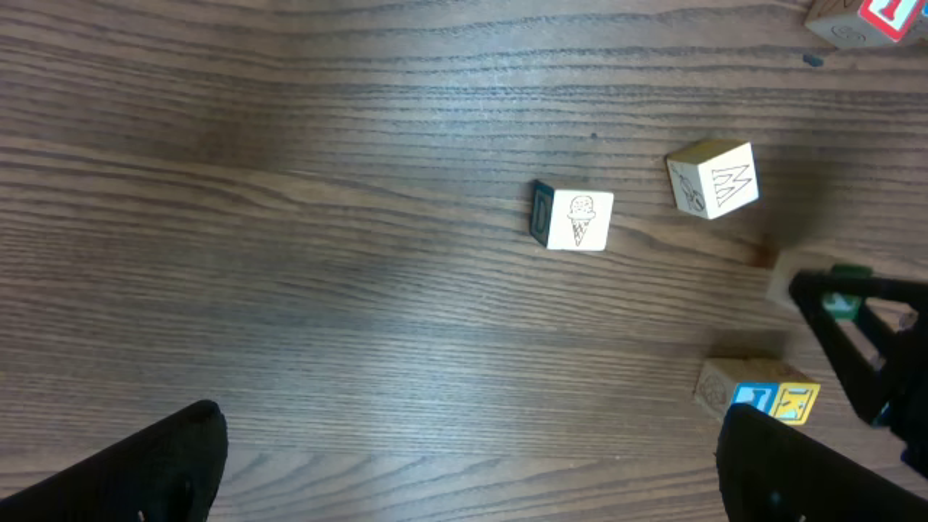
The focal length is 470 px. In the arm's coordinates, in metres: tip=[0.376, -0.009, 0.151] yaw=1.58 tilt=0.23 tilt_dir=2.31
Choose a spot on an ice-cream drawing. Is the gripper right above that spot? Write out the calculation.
Ice-cream drawing: pixel (582, 215)
Going straight down, the gripper lands at: (409, 237)
Error right in the picture ≈ 0.079 m
Error up in the picture ≈ 0.016 m
Picture right, in the arm's axes = (cos(yaw), sin(yaw)) = (cos(1.58), sin(1.58)) = (-0.009, 1.000)
Picture up, in the arm's axes = (-sin(yaw), cos(yaw)) = (-1.000, -0.009)
Move = error right × picture right + error up × picture up = 0.079 × (-0.009, 1.000) + 0.016 × (-1.000, -0.009) = (-0.017, 0.079) m
Target = tip + move = (0.376, -0.009) + (-0.017, 0.079) = (0.359, 0.070) m
Length of the move = √((-0.017)² + 0.079²) = 0.081 m
Lined up (within 0.02 m)? 0.081 ≥ 0.02, so no
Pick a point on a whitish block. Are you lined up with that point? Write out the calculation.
Whitish block: pixel (714, 173)
Going straight down, the gripper lands at: (409, 237)
Error right in the picture ≈ 0.146 m
Error up in the picture ≈ 0.036 m
Picture right, in the arm's axes = (cos(yaw), sin(yaw)) = (cos(1.58), sin(1.58)) = (-0.009, 1.000)
Picture up, in the arm's axes = (-sin(yaw), cos(yaw)) = (-1.000, -0.009)
Move = error right × picture right + error up × picture up = 0.146 × (-0.009, 1.000) + 0.036 × (-1.000, -0.009) = (-0.037, 0.146) m
Target = tip + move = (0.376, -0.009) + (-0.037, 0.146) = (0.339, 0.137) m
Length of the move = √((-0.037)² + 0.146²) = 0.151 m
Lined up (within 0.02 m)? 0.151 ≥ 0.02, so no
